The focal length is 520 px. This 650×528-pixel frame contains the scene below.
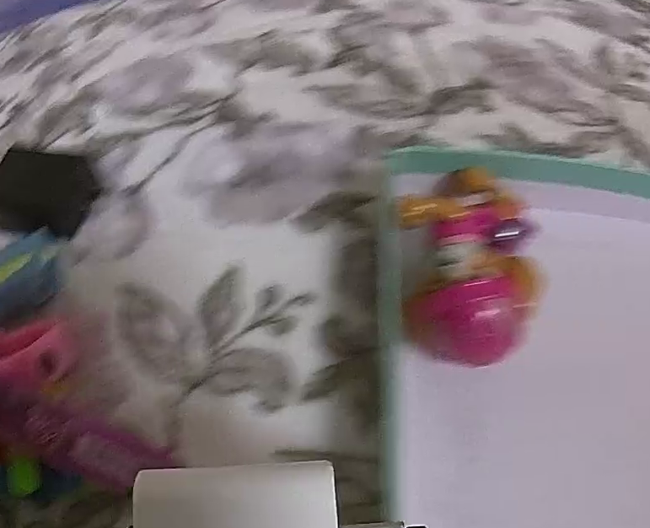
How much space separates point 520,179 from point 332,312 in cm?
9.6

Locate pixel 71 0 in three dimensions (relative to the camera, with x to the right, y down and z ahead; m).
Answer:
(-0.203, -0.245, 0.371)

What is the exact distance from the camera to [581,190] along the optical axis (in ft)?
0.669

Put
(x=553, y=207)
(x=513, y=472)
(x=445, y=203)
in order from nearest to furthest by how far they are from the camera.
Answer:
(x=513, y=472)
(x=445, y=203)
(x=553, y=207)

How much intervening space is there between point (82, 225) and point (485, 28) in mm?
267

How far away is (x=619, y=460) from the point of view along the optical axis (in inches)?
6.25

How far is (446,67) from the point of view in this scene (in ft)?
0.916

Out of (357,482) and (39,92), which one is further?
(39,92)

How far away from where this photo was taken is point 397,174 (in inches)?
7.90

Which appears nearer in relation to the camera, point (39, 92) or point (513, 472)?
point (513, 472)

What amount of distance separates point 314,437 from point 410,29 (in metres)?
0.253

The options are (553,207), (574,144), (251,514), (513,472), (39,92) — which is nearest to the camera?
(251,514)

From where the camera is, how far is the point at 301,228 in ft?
0.722

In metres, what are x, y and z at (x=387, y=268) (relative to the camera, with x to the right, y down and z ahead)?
(0.020, 0.001, 0.171)

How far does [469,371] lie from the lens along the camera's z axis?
18.0 cm

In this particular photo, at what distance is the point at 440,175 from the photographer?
202 millimetres

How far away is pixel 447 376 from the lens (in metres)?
0.179

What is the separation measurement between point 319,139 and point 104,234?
0.109 m

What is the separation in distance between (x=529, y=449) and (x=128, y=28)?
0.360 m

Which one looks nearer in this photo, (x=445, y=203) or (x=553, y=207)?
(x=445, y=203)

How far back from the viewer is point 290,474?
3.72 inches

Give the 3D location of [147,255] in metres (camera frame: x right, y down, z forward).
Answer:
(-0.077, -0.006, 0.218)

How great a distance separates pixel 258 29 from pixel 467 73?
13.1 centimetres
